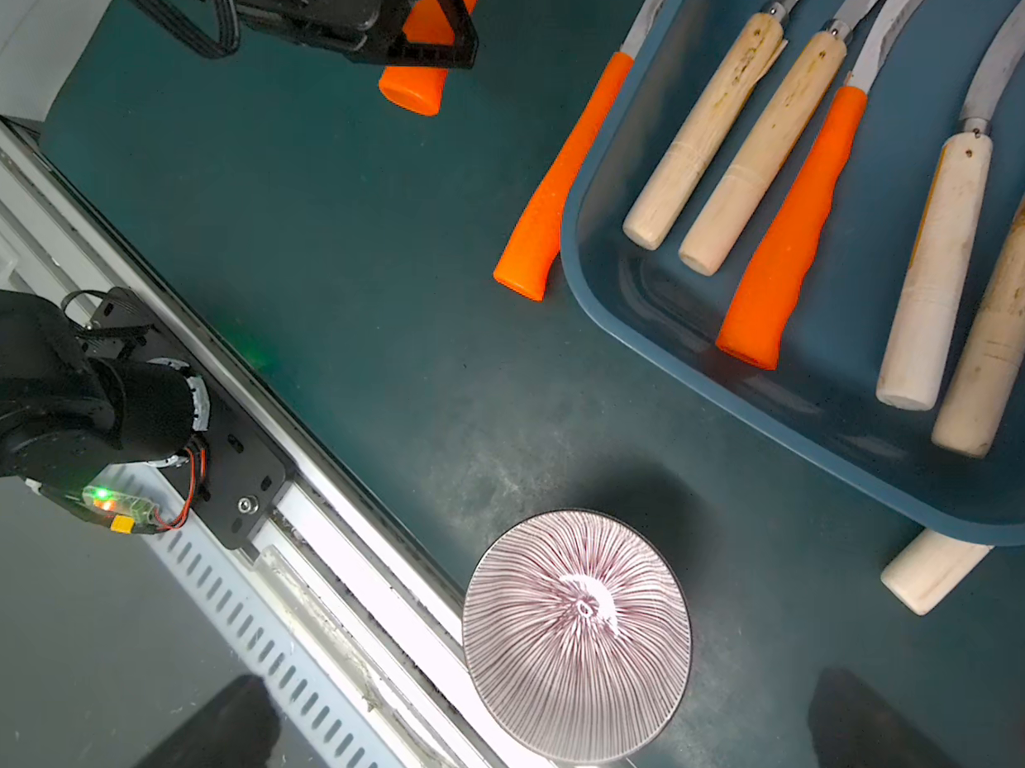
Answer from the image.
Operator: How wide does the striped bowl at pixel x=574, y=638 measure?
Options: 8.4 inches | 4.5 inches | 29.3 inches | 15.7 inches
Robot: 4.5 inches
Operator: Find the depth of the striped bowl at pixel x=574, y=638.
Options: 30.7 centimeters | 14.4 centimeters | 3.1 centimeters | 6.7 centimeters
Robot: 30.7 centimeters
